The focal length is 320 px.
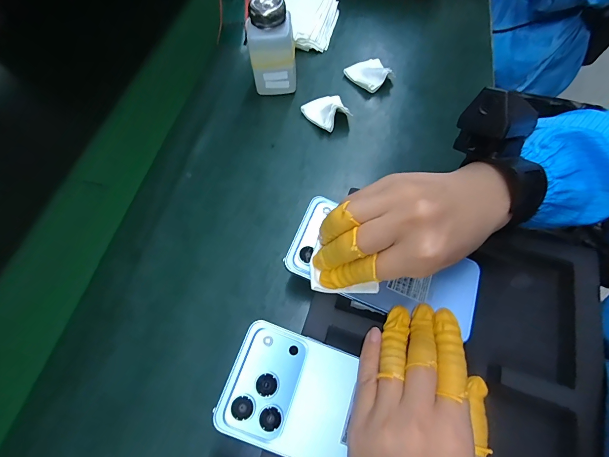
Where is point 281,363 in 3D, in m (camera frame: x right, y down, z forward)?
(-0.017, 0.099, 0.232)

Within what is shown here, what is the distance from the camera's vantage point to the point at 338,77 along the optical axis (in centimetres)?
42.7

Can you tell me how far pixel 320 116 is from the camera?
1.272 feet

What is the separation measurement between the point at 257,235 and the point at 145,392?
0.17 metres

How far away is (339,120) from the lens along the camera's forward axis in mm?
392

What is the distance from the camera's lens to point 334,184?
35.5cm

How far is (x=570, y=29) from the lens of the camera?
617 mm

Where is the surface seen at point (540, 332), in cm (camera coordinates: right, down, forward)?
(19.2, 8.5, 25.8)

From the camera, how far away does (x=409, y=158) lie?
13.92 inches

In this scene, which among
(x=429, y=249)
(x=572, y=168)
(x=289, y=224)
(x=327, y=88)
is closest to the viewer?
(x=429, y=249)

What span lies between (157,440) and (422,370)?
21.1 centimetres

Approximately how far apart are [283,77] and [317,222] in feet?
0.71

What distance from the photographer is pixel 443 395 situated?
0.651ft

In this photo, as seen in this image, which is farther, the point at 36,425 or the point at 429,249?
the point at 36,425

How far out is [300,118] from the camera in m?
0.40

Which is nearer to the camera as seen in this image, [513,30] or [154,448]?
[154,448]

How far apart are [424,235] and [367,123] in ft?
0.80

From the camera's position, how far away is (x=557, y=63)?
26.39 inches

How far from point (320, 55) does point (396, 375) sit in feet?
1.38

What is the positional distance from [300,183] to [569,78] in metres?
0.73

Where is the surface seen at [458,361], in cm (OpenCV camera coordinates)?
(10.3, 8.8, 21.1)

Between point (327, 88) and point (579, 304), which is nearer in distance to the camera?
point (579, 304)

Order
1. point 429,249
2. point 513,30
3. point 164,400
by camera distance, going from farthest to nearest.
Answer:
point 513,30, point 164,400, point 429,249
